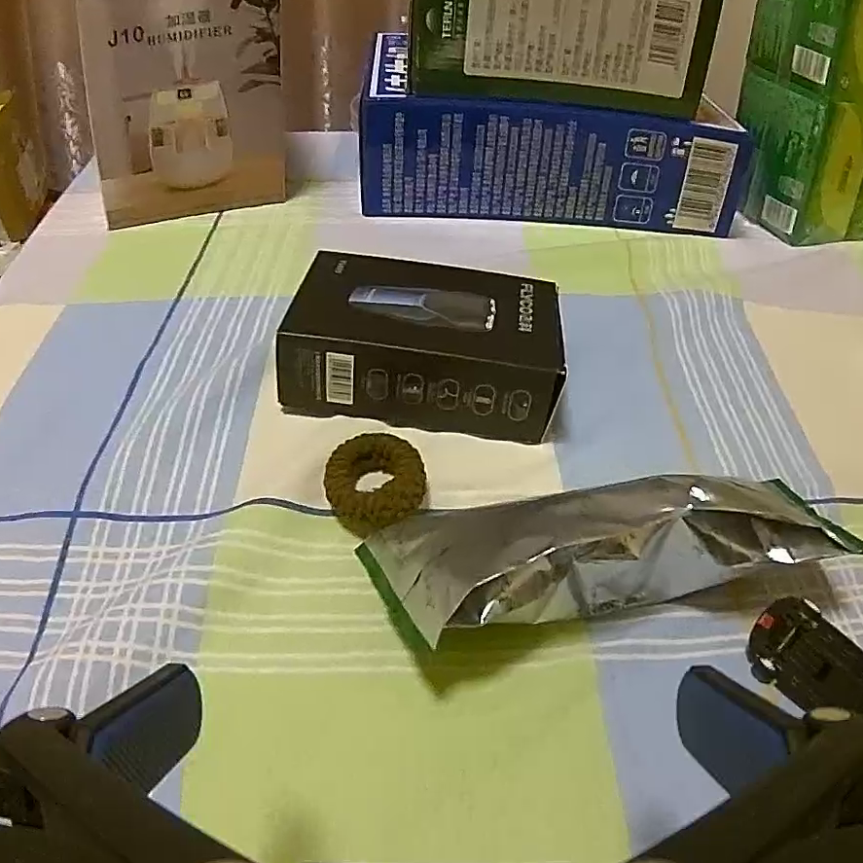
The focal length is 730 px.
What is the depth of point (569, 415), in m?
0.354
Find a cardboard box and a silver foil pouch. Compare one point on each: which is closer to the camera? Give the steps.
Cardboard box: at (398, 342), depth ≈ 31.2 cm
Silver foil pouch: at (576, 553), depth ≈ 24.1 cm
Depths: 24.1 < 31.2
Closer to the camera: silver foil pouch
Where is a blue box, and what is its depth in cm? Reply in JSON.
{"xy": [430, 158], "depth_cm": 45.2}
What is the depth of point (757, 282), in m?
0.462
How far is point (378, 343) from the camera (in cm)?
31.0
